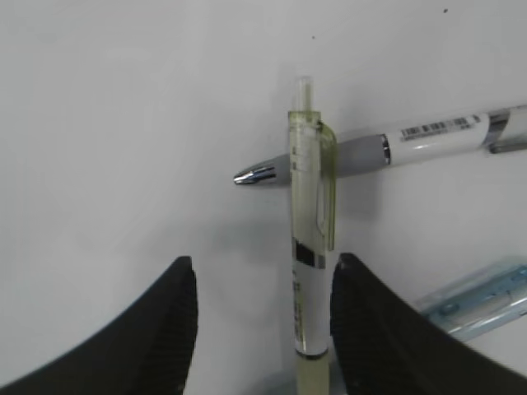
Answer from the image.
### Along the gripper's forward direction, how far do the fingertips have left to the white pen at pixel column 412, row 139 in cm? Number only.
3.1

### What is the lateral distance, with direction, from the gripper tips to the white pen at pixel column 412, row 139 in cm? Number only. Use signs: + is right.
5.2

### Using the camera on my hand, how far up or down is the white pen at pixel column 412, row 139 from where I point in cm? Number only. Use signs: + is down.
-2.9

